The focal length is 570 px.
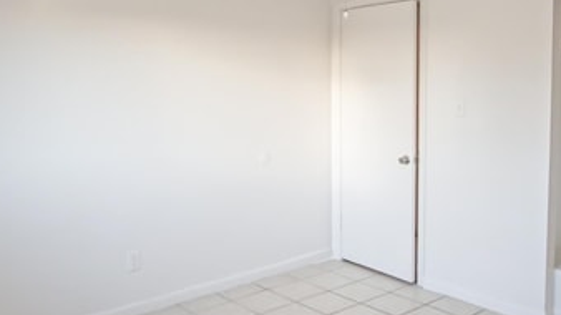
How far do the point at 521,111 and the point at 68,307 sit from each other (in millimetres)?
2977

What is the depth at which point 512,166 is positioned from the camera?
3.54 m

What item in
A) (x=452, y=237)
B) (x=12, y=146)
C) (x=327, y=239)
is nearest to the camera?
(x=12, y=146)

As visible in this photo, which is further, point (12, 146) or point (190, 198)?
point (190, 198)

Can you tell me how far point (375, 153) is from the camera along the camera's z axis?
4373 mm

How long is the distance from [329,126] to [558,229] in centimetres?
186

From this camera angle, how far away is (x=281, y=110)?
4.37m

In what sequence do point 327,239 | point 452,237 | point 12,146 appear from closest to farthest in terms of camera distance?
1. point 12,146
2. point 452,237
3. point 327,239

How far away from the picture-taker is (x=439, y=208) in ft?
13.1

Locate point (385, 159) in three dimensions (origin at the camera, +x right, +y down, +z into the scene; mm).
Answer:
(801, 16, 4303)

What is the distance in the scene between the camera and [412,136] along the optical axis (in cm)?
409

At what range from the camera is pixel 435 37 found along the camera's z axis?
152 inches

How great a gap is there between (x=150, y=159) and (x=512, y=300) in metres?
2.48

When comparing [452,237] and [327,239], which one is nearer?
[452,237]

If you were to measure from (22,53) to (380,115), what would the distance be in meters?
2.46

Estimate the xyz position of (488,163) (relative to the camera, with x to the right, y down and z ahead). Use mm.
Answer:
(1352, 36, 3657)

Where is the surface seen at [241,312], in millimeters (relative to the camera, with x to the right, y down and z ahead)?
(-249, 1007, 3808)

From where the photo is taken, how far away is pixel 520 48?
3403 mm

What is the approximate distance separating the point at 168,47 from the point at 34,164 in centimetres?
109

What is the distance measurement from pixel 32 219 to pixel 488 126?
2811 mm

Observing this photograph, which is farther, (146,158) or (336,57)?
(336,57)

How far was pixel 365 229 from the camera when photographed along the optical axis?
454 cm

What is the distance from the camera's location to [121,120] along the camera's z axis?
11.7 ft
